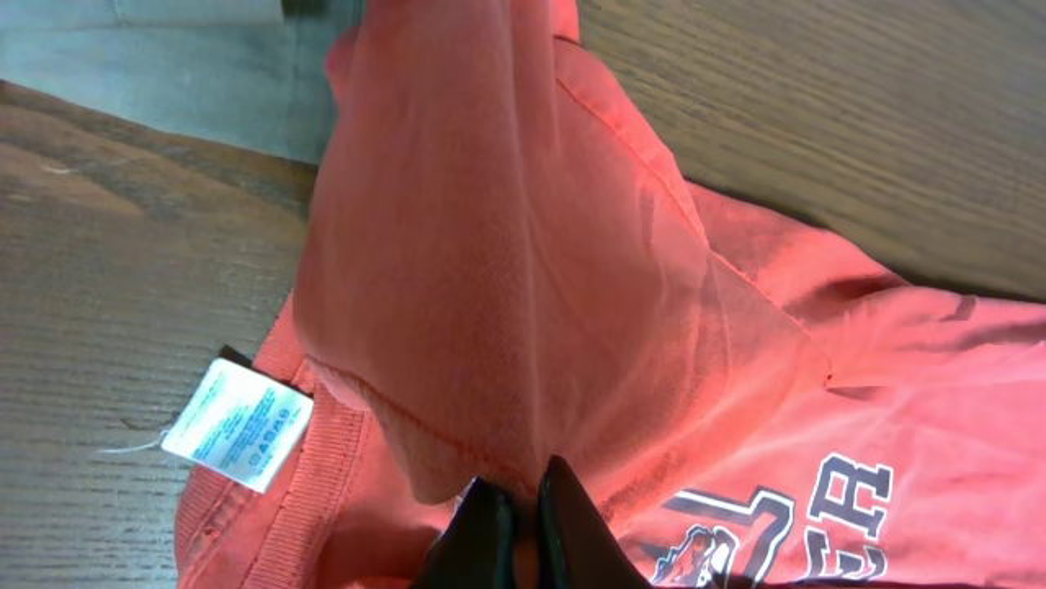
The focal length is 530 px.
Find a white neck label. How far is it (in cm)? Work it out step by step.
Position in the image: (237, 427)
Edge pixels: (193, 395), (286, 457)
Span in pixels = √((286 - 193)² + (457 - 395)²) = 112 px
Real span ≈ 3.6 cm
Distance = focal length · real span / span in pixels = 530 · 3.6 / 112 = 17.0 cm
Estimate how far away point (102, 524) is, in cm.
16.6
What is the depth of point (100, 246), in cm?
16.5
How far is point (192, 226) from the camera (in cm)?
17.3
